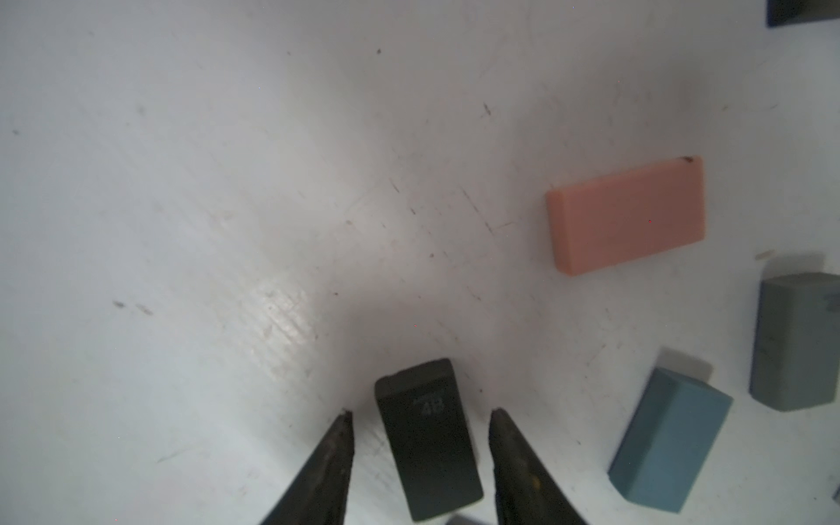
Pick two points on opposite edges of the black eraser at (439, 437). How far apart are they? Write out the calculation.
Physical span ≈ 2.4 cm
Opposite edges: (392, 452), (468, 428)
Apparent span = √((468 − 392)² + (452 − 428)²) = 80 px
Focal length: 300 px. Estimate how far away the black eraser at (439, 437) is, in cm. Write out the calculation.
Distance = focal length × physical span / apparent span = 300 × 2.4 / 80 = 9.0 cm
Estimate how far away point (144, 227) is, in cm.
8.0
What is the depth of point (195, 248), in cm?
8.2
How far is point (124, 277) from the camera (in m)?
0.081
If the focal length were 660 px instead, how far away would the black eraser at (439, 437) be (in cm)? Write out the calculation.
Distance = focal length × physical span / apparent span = 660 × 2.4 / 80 = 19.8 cm
